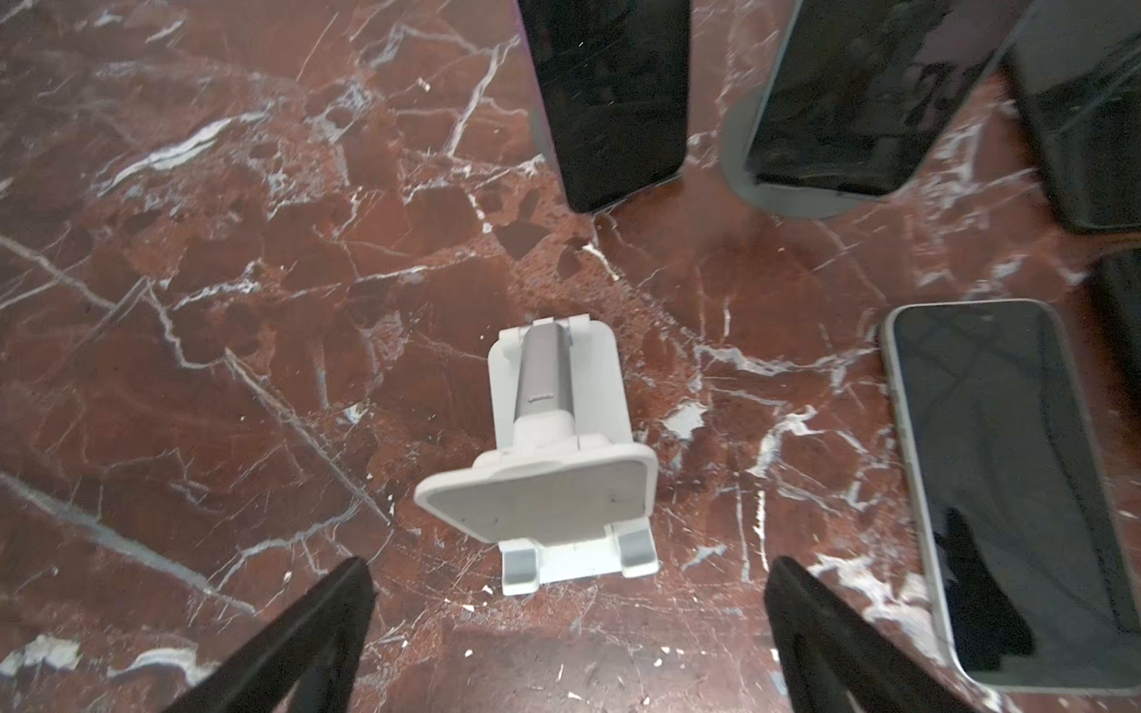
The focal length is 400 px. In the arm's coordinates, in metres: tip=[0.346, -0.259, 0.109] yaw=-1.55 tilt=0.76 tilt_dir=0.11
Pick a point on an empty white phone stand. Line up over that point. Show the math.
Empty white phone stand: pixel (542, 456)
Spot straight below the gripper: (579, 543)
Error right in the picture ≈ -0.005 m
Error up in the picture ≈ 0.028 m
Picture right, in the arm's axes = (cos(yaw), sin(yaw)) = (cos(-1.55), sin(-1.55)) = (0.021, -1.000)
Picture up, in the arm's axes = (-sin(yaw), cos(yaw)) = (1.000, 0.021)
Move = error right · picture right + error up · picture up = -0.005 · (0.021, -1.000) + 0.028 · (1.000, 0.021) = (0.028, 0.006) m
New position = tip + move = (0.346, -0.259) + (0.028, 0.006) = (0.374, -0.253) m
Length of the move = √(0.028² + 0.006²) = 0.029 m
Lined up already (within 0.02 m)? 0.029 ≥ 0.02, so no
